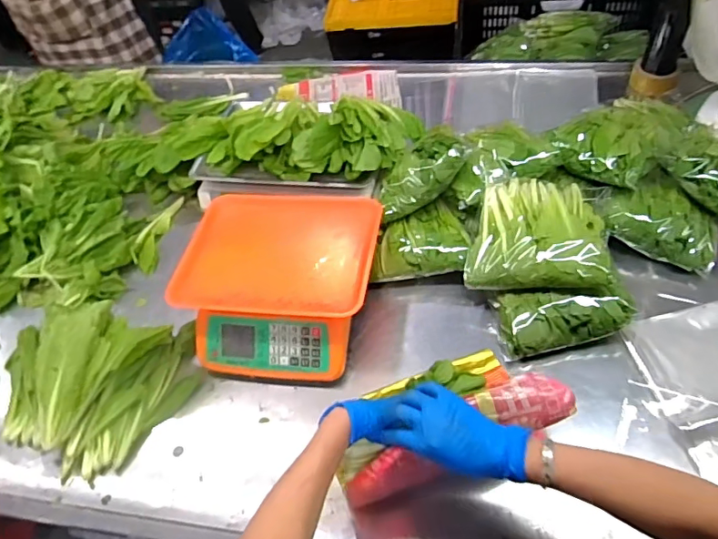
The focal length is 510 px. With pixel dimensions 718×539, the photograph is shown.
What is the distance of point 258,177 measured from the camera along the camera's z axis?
3.030ft

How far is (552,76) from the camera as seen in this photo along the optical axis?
1075 mm

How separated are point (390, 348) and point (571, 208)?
0.344 meters

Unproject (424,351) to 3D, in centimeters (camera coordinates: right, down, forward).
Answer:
(10.0, 12.5, 76.0)

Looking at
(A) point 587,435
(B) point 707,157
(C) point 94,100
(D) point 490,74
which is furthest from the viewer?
(C) point 94,100

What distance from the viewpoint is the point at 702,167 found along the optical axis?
2.394 ft

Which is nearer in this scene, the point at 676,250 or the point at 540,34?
the point at 676,250

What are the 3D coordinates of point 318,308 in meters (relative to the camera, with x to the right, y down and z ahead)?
(-0.055, 0.054, 0.713)

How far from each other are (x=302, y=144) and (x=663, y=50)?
72.4 centimetres

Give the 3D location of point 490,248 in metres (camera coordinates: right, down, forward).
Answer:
(0.196, -0.032, 0.741)

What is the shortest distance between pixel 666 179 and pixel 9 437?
3.489ft

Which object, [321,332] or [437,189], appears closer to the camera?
[321,332]

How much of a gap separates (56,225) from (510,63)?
1.018m

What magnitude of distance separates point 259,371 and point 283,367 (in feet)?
0.138

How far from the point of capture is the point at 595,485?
45.9 cm

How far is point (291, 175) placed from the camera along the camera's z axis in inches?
34.96

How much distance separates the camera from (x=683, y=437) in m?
0.608

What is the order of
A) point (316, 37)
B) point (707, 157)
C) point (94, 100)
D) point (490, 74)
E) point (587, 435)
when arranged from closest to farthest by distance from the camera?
point (587, 435) → point (707, 157) → point (490, 74) → point (94, 100) → point (316, 37)

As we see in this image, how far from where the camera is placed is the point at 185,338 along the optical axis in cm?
82.3

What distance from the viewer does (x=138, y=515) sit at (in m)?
0.683

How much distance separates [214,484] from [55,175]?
2.236 feet

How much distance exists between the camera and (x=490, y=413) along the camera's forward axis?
0.561 meters
